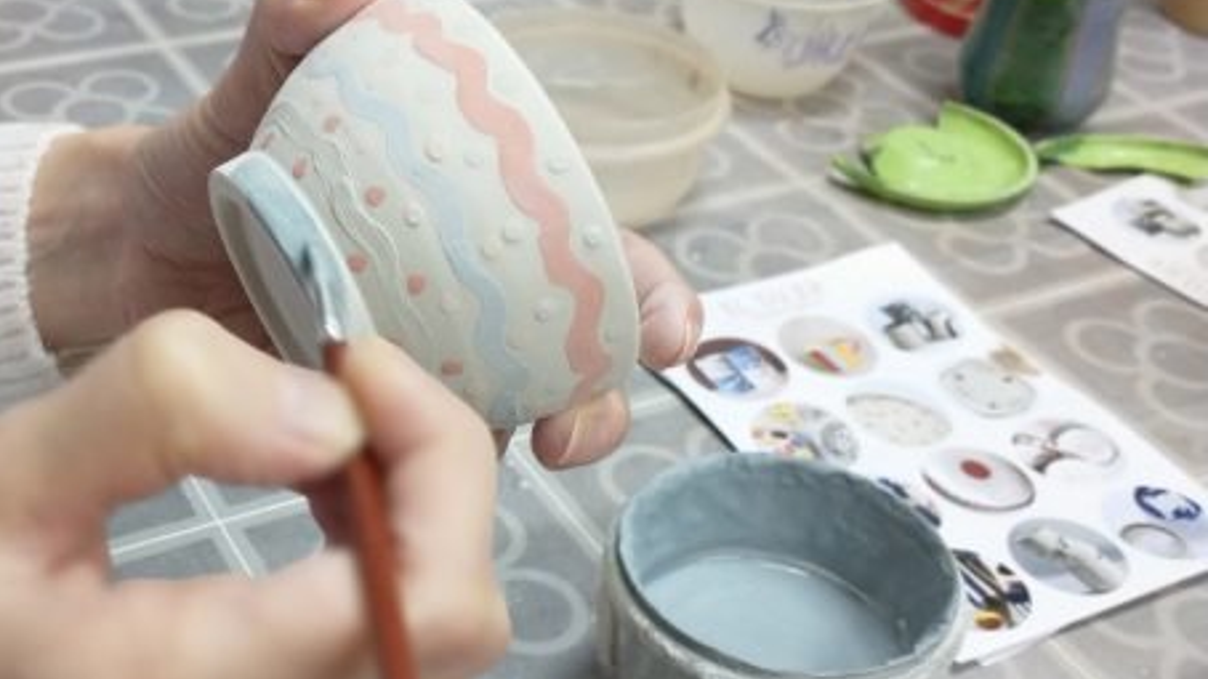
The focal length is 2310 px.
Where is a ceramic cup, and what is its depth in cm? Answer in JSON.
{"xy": [435, 211], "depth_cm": 55.8}
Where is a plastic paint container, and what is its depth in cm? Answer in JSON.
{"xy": [772, 632], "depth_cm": 66.3}
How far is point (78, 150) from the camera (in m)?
0.729
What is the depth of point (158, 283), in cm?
71.3
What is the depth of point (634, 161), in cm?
83.5
